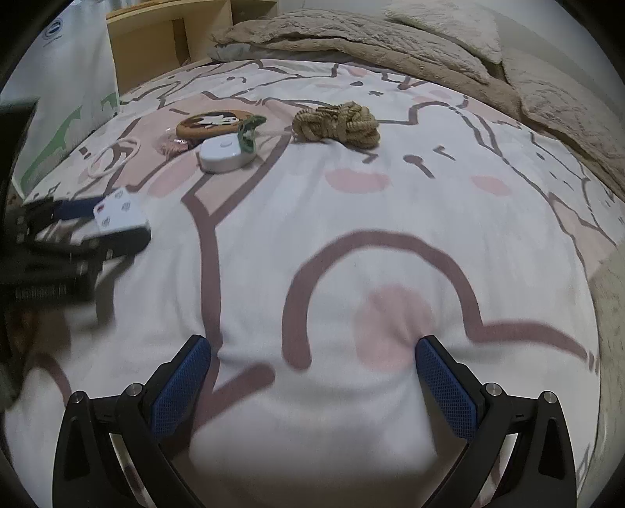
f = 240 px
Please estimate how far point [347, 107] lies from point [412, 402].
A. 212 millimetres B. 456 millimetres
A.
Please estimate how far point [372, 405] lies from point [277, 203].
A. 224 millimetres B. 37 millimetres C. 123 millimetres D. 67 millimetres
C.
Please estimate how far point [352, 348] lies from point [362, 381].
14 millimetres
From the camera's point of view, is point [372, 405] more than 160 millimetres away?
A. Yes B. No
B.
